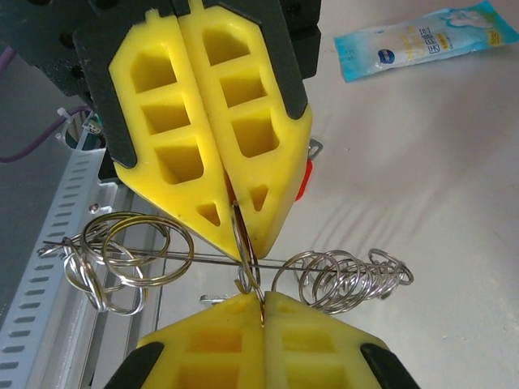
Before grasping the blue packet seen at <448, 32>, what lateral and vertical alignment move is needed?
Options: right: 20 cm, up: 8 cm | left: 20 cm, down: 8 cm | right: 20 cm, down: 8 cm | left: 20 cm, up: 8 cm
right: 20 cm, up: 8 cm
Given the gripper's current pointing direction, how far ahead of the fingertips is the blue packet seen at <448, 32>?
Options: 112 cm | 59 cm | 31 cm
31 cm
